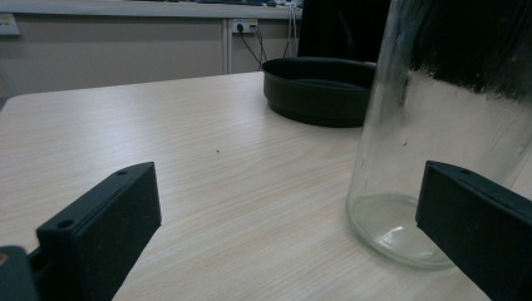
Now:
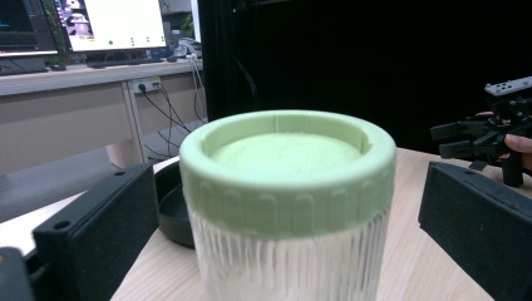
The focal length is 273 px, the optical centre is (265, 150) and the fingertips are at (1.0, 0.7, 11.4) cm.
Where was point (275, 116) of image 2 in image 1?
out of view
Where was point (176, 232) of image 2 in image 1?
[288, 99]
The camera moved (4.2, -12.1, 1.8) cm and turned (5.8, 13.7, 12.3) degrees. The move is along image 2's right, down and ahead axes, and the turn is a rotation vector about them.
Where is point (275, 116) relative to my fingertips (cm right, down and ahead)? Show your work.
Same point in image 1: out of view, so can't triangulate
Depth ≈ 13.5 cm
Right of the camera = (x − centre x) × depth ÷ focal length = (275 − 265) × 13.5 ÷ 273 = 0.5 cm
Down from the camera = (y − centre y) × depth ÷ focal length = (116 − 150) × 13.5 ÷ 273 = -1.7 cm
Offset = (right, down, depth) − fingertips = (0.5, -1.7, 13.5) − (1.0, 0.7, 11.4) = (-0.5, -2.4, 2.1) cm
Between the fingers? no
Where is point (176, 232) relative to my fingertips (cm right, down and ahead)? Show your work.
Same point in image 1: (288, 99)
Lens distortion: small
Without the rotation = (288, 99) rotated by (-5.8, -13.7, -12.3) degrees = (214, 130)
Parallax in y = 130 − 232 = -102 px
Pixels from centre = 130 − 150 = -20 px
Depth = (focal length × move down − pixels from centre × move ahead) ÷ parallax = (273 × (-12.1) − (-20) × 1.8) ÷ (-102) = (-3303.3 − (-36)) ÷ (-102) = -3267.3 ÷ (-102) = 32.0 cm
Right of the camera = (x − centre x) × depth ÷ focal length = (176 − 265) × 32.0 ÷ 273 = -10.4 cm
Down from the camera = (y − centre y) × depth ÷ focal length = (232 − 150) × 32.0 ÷ 273 = 9.6 cm
Offset = (right, down, depth) − fingertips = (-10.4, 9.6, 32.0) − (1.0, 0.7, 11.4) = (-11.4, 8.9, 20.6) cm
Between the fingers? no
